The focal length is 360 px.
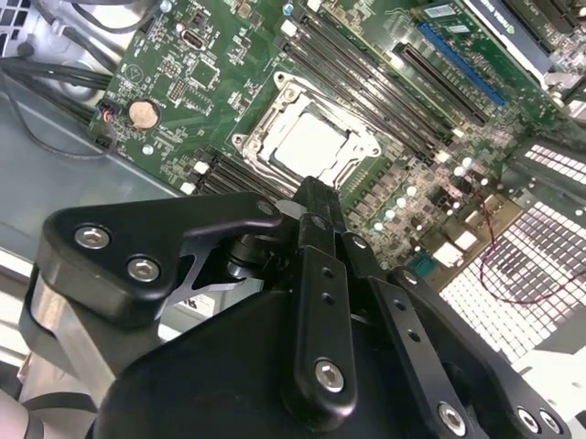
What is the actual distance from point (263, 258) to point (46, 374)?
0.321 m

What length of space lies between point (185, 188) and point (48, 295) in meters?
0.215

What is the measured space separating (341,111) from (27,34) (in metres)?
0.232

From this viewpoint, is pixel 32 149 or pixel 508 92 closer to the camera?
pixel 32 149

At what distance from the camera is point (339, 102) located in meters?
0.274

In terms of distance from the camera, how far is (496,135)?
295mm

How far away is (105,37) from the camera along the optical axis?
10.18 inches

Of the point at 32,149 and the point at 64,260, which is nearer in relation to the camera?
the point at 64,260

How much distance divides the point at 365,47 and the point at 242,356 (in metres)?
0.244

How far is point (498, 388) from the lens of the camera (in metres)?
0.081

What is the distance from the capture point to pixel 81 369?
0.223 ft

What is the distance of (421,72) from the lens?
263 mm

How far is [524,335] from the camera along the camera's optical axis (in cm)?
23.7

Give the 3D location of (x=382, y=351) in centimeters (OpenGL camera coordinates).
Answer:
(2.0, -3.0, -8.1)

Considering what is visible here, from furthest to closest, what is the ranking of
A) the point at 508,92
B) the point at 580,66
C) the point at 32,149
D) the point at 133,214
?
the point at 580,66 > the point at 508,92 > the point at 32,149 > the point at 133,214

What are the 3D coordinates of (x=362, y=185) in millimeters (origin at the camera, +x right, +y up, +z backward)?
(60, 28, -307)

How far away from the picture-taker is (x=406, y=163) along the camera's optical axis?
301 mm

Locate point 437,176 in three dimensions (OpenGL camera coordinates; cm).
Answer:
(12.4, 3.5, -30.8)

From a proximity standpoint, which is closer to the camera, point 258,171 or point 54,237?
point 54,237

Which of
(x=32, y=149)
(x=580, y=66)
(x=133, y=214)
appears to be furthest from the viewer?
(x=580, y=66)

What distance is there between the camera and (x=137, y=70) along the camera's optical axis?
25.7 cm

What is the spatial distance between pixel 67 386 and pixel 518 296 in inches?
14.26

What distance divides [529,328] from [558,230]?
0.075m
